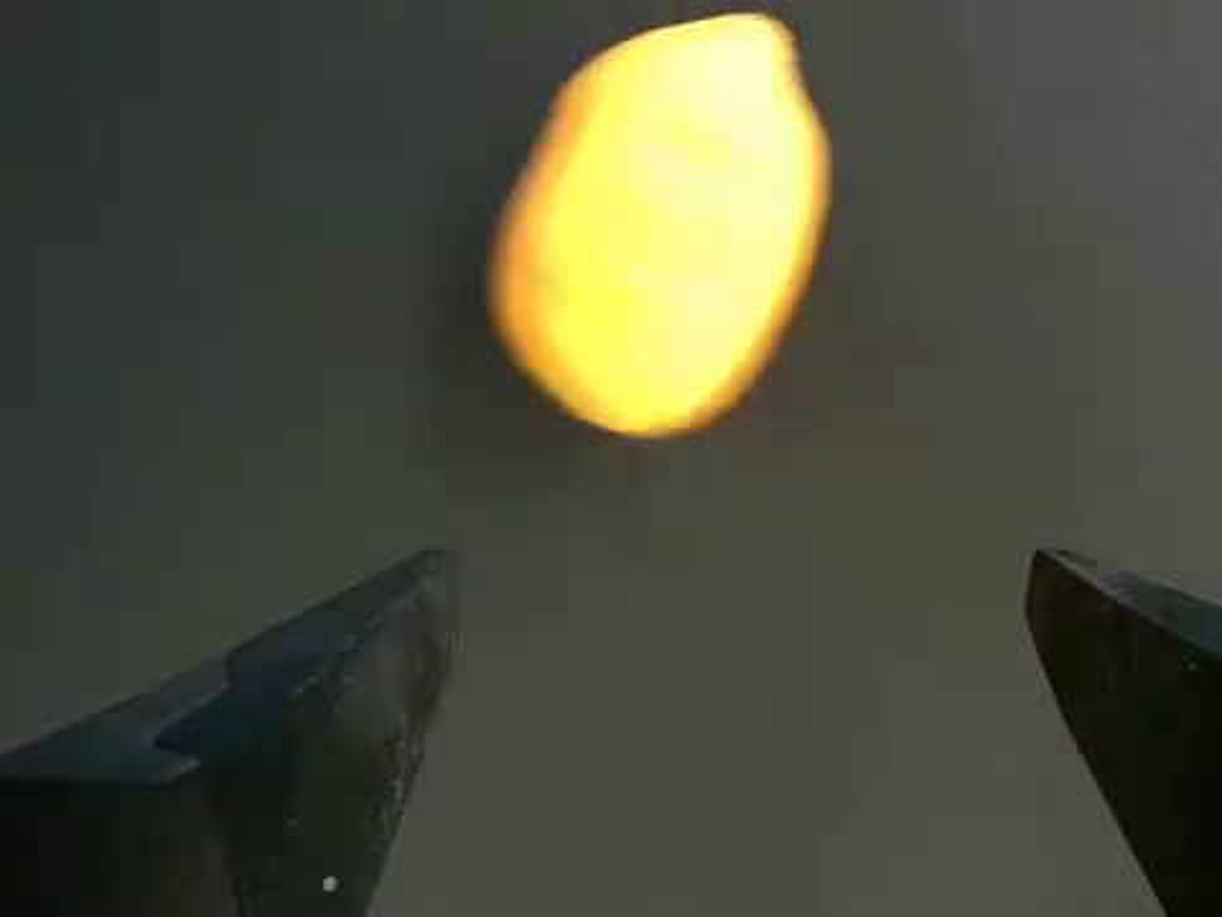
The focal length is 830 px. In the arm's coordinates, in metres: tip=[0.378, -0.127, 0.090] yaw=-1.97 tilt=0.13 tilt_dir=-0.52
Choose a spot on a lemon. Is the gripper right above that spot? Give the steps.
Lemon: pixel (665, 215)
Spot straight below the gripper: (726, 448)
Gap right in the picture ≈ -0.013 m
Gap up in the picture ≈ 0.052 m
Picture right, in the arm's axes = (cos(yaw), sin(yaw)) = (cos(-1.97), sin(-1.97)) = (-0.389, -0.921)
Picture up, in the arm's axes = (-sin(yaw), cos(yaw)) = (0.921, -0.389)
Move = gap right × picture right + gap up × picture up = -0.013 × (-0.389, -0.921) + 0.052 × (0.921, -0.389) = (0.053, -0.008) m
New position = tip + move = (0.378, -0.127) + (0.053, -0.008) = (0.431, -0.135) m
Distance to move = √(0.053² + (-0.008)²) = 0.054 m
Lined up (within 0.02 m)? 0.054 ≥ 0.02, so no
